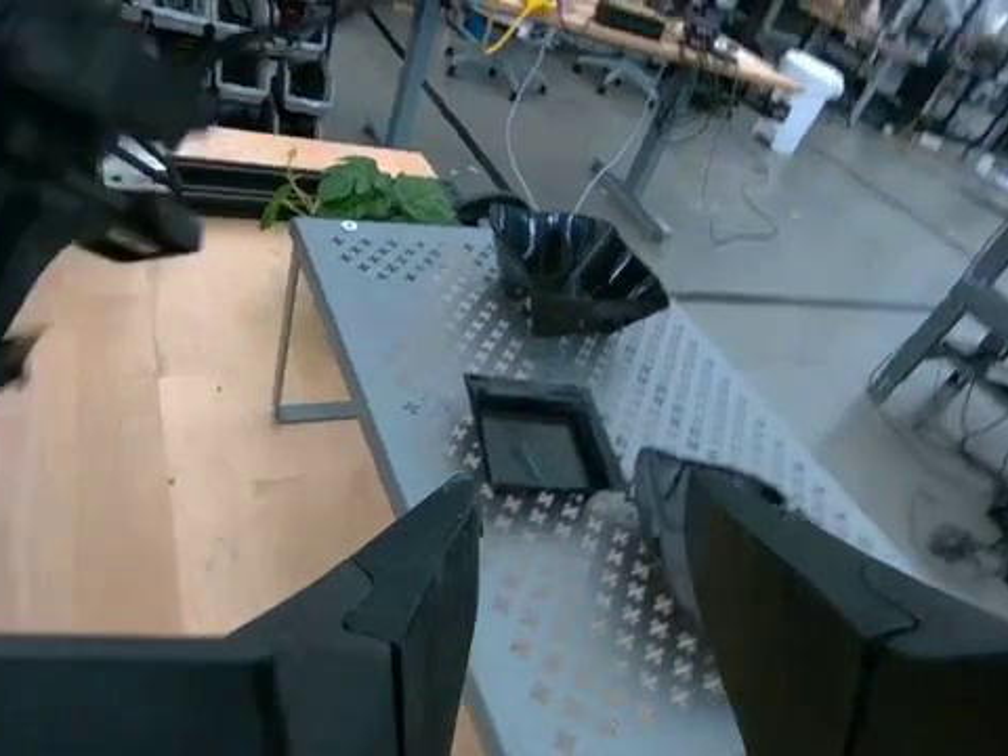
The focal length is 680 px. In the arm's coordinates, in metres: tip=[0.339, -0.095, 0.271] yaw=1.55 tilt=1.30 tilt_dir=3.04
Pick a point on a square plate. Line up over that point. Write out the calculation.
Square plate: pixel (547, 450)
Going straight down, the gripper lands: below the picture
Offset right in the picture ≈ 0.038 m
Offset up in the picture ≈ 0.141 m
Picture right, in the arm's axes = (cos(yaw), sin(yaw)) = (cos(1.55), sin(1.55)) = (0.021, 1.000)
Picture up, in the arm's axes = (-sin(yaw), cos(yaw)) = (-1.000, 0.021)
Move = offset right × picture right + offset up × picture up = 0.038 × (0.021, 1.000) + 0.141 × (-1.000, 0.021) = (-0.140, 0.041) m
Goal = tip + move = (0.339, -0.095) + (-0.140, 0.041) = (0.199, -0.054) m
Distance to move = √((-0.140)² + 0.041²) = 0.146 m
Lined up to begin with (within 0.02 m)? 0.146 ≥ 0.02, so no
